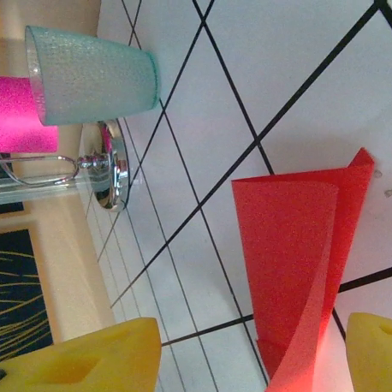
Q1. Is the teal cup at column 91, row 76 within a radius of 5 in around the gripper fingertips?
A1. Nope.

